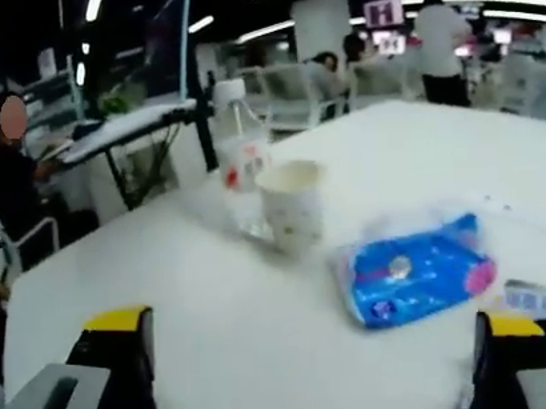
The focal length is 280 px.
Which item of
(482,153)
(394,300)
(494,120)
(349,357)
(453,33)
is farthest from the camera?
(453,33)

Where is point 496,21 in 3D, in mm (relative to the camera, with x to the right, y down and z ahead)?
(3819, -3226, 2988)

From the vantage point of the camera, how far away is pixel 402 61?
168.4 centimetres

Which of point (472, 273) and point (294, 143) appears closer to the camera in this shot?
point (472, 273)

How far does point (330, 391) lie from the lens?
0.153 m

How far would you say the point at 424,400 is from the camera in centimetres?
12.6

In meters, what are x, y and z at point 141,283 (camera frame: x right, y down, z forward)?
(-0.153, 0.091, 0.292)

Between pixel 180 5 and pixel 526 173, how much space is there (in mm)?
676

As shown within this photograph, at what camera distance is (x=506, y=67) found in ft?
6.023

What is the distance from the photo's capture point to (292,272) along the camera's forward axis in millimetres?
267

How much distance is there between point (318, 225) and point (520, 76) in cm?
310.7

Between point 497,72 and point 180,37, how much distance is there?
10.107 ft

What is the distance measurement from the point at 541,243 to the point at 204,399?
0.342 metres

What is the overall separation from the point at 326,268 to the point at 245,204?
11.4 centimetres

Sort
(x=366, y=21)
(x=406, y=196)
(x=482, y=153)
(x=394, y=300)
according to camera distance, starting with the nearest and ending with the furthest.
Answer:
(x=394, y=300) → (x=406, y=196) → (x=482, y=153) → (x=366, y=21)

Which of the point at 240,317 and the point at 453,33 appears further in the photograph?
the point at 453,33

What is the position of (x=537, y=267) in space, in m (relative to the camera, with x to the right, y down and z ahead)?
(0.243, 0.065, 0.172)

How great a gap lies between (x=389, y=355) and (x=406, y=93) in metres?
2.111

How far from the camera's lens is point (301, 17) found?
4.518 metres

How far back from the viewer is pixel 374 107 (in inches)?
33.07

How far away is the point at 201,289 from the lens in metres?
0.269

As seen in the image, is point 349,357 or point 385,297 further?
point 385,297

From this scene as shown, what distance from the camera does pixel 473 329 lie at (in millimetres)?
155
